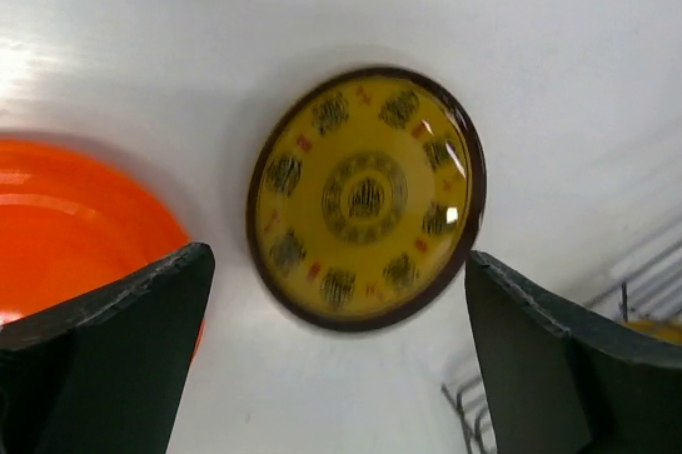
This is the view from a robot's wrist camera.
The gap from the gripper tips to the orange plate at (43,224) is around 0.14 metres.
Relative to my fingers, the flat patterned plate at (367,200) is on my right.
The depth of the flat patterned plate at (367,200) is 0.28 metres.
